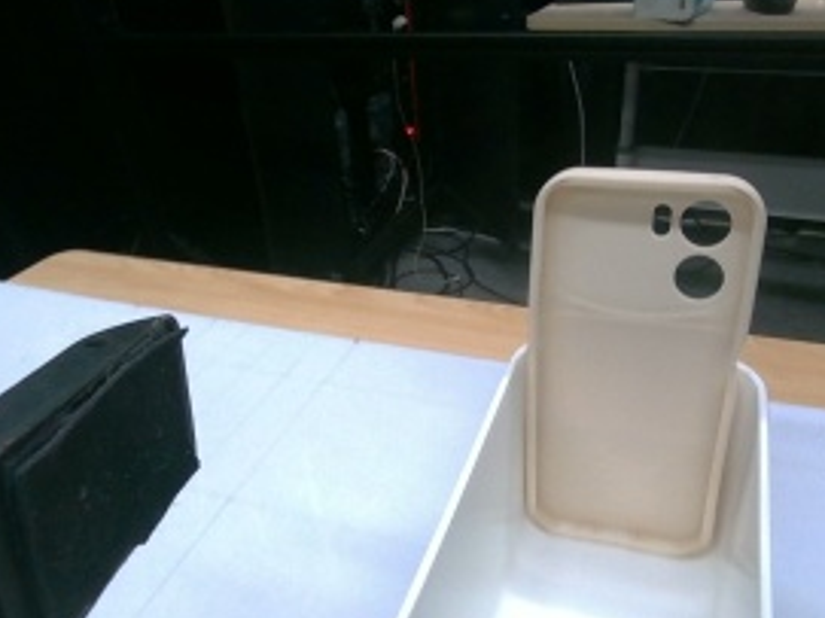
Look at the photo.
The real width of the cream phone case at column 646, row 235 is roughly 8.1 cm.
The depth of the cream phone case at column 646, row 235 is 24.9 cm.
